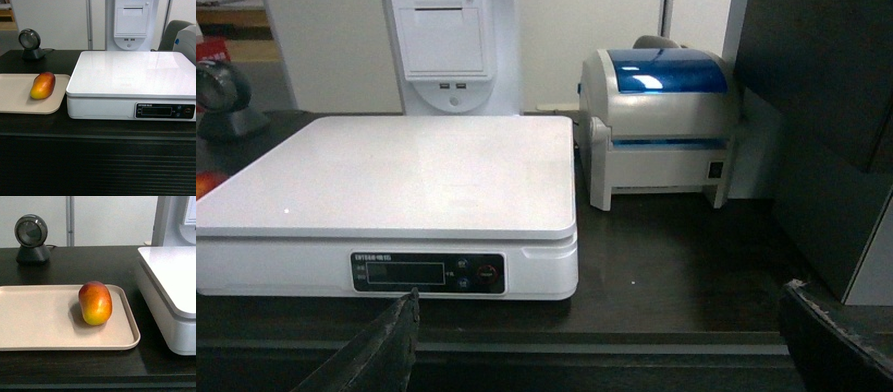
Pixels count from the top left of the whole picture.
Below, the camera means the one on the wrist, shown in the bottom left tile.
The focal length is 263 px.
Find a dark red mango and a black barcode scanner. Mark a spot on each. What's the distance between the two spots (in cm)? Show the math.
Dark red mango: at (94, 302), depth ≈ 46.0 cm
Black barcode scanner: at (31, 240), depth ≈ 72.6 cm
Difference across the image ≈ 23.0 cm
Depth difference = 72.6 - 46.0 = 26.6 cm
Distance = sqrt(difference across the image^2 + depth difference^2) = sqrt(23.0^2 + 26.6^2) = 35.2 cm
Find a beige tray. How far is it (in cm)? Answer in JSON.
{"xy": [24, 321], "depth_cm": 49.9}
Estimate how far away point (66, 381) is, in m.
0.382
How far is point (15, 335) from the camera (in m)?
0.462
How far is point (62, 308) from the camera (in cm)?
53.4
